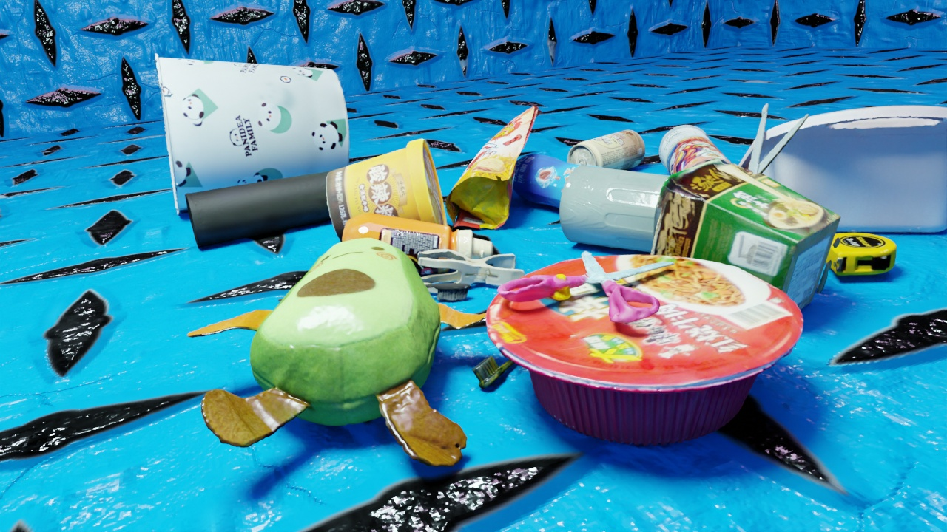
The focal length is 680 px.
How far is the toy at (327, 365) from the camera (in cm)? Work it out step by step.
Edges: (188, 335), (439, 335)
True size ≈ 17.5 cm
Apparent size = 439 − 188 = 251 px
Depth = focal length × true size ÷ apparent size = 680 × 17.5 ÷ 251 = 47.4 cm
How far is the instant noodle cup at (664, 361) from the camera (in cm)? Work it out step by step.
Edges: (486, 330), (803, 330)
True size ≈ 20.5 cm
Apparent size = 803 − 486 = 317 px
Depth = focal length × true size ÷ apparent size = 680 × 20.5 ÷ 317 = 44.0 cm
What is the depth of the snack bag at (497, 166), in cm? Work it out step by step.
Edges: (530, 107), (495, 228)
True size ≈ 16.3 cm
Apparent size = √((530 − 495)² + (228 − 107)²) = 126 px
Depth = focal length × true size ÷ apparent size = 680 × 16.3 ÷ 126 = 88.0 cm
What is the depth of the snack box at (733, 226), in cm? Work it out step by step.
Edges: (659, 196), (827, 257)
True size ≈ 14.2 cm
Apparent size = √((827 − 659)² + (257 − 196)²) = 179 px
Depth = focal length × true size ÷ apparent size = 680 × 14.2 ÷ 179 = 53.9 cm
